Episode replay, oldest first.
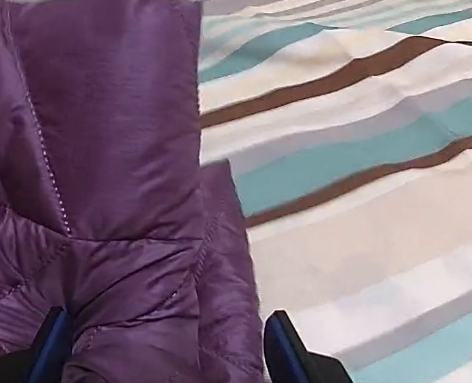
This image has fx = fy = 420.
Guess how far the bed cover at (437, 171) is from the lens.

0.197 m.

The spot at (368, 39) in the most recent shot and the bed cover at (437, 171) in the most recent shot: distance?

0.126 m.

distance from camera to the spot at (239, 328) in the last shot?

0.122 m.

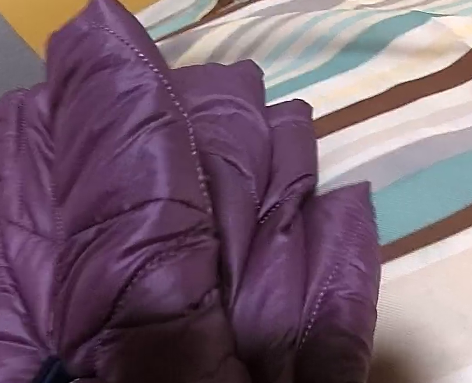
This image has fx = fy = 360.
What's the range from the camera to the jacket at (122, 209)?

0.097 m.

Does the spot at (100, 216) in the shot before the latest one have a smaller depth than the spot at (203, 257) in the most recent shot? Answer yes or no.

No.

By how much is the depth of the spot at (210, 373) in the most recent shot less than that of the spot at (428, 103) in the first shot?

0.153 m.

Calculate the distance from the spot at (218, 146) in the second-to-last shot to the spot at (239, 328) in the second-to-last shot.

0.126 m.

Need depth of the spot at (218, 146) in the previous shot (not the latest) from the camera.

0.229 m.

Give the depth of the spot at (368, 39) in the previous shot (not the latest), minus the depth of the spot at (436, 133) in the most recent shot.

0.121 m.

